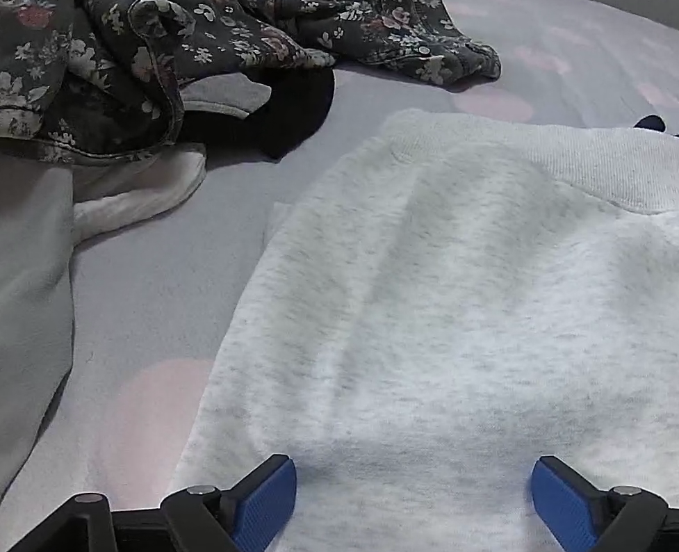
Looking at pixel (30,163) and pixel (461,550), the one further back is pixel (30,163).
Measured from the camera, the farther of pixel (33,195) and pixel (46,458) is pixel (33,195).
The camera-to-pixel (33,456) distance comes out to 16.1 cm.
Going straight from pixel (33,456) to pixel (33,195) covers 11.4 cm.
